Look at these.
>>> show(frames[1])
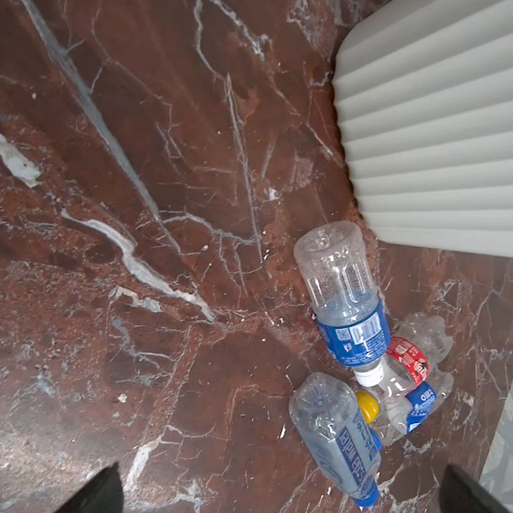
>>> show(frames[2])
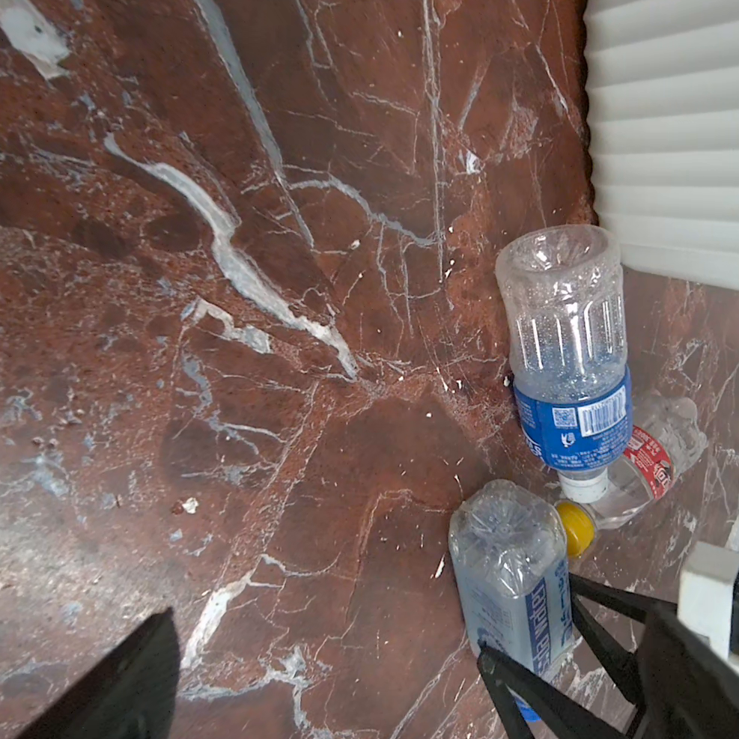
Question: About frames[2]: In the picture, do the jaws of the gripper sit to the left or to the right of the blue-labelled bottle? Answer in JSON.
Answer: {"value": "left"}

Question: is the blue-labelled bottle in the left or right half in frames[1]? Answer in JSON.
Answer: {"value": "right"}

